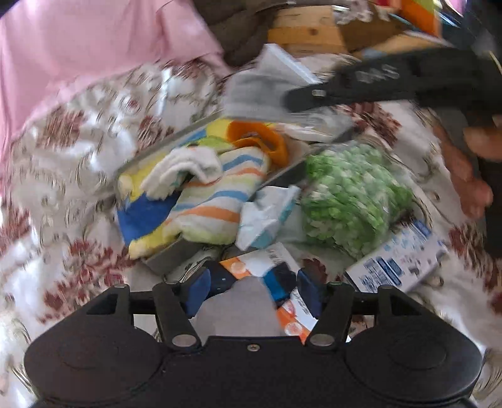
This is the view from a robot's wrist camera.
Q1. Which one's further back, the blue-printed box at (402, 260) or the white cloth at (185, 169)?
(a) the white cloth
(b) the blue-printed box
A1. (a)

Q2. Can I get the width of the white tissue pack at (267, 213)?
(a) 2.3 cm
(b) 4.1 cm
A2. (b)

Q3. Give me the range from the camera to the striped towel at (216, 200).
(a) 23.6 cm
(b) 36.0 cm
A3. (a)

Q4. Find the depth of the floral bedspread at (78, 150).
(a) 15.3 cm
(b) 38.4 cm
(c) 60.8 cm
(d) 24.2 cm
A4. (b)

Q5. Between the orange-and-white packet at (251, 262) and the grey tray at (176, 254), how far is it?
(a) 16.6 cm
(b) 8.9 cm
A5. (b)

